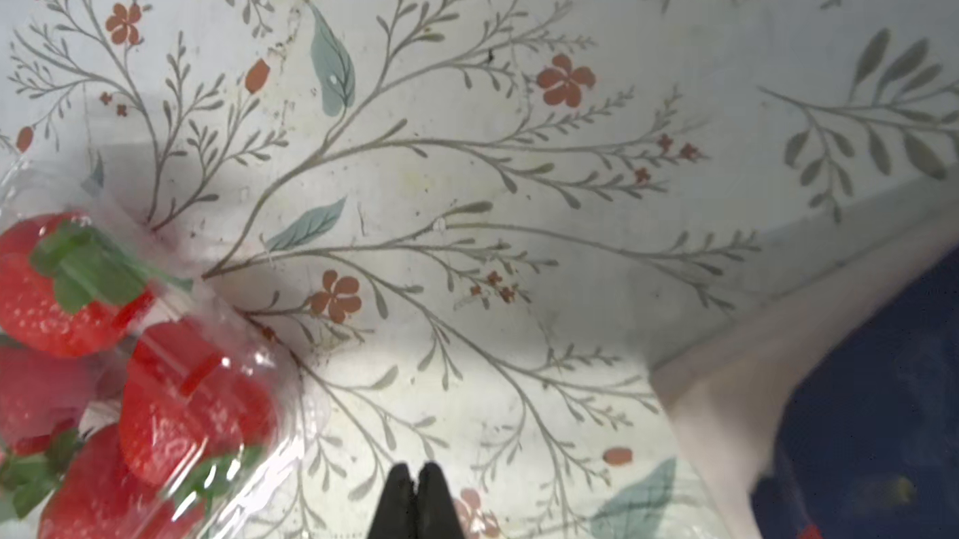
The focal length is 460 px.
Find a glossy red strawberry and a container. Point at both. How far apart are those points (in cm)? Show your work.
Glossy red strawberry: pixel (67, 289), depth ≈ 11.7 cm
Container: pixel (40, 353), depth ≈ 12.0 cm
Gap across the image ≈ 1.9 cm
Depth gap = 12.0 − 11.7 = 0.3 cm
Total distance = √(gap across the image² + depth gap²) = √(1.9² + 0.3²) = 1.9 cm
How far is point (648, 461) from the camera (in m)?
0.134
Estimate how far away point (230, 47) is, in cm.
14.3
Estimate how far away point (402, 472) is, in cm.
9.1
